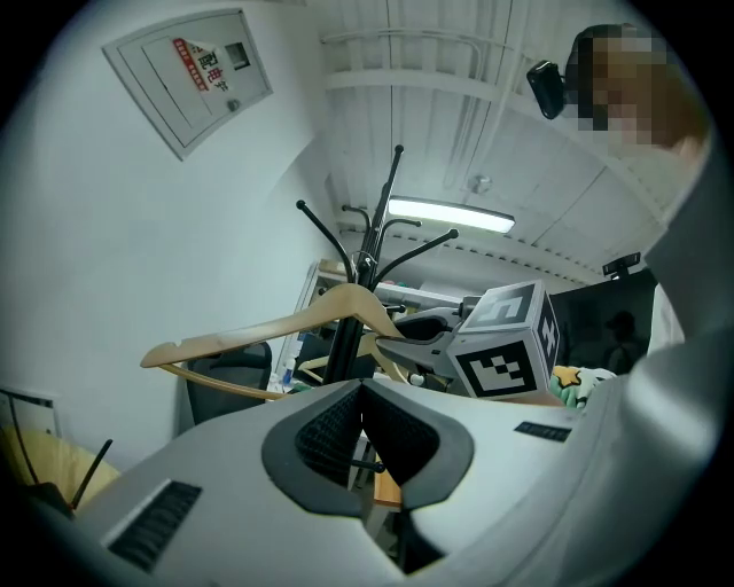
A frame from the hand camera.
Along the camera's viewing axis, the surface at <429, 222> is 2.2 metres out.
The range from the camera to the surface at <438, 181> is 1.6 metres.
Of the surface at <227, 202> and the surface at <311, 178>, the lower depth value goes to the surface at <227, 202>.
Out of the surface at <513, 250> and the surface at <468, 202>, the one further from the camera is the surface at <513, 250>.
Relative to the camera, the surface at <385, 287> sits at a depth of 1.8 metres.
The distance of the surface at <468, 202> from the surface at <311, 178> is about 1.7 metres.
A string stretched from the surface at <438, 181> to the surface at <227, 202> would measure 1.8 metres.
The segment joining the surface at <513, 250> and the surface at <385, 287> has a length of 2.0 metres.
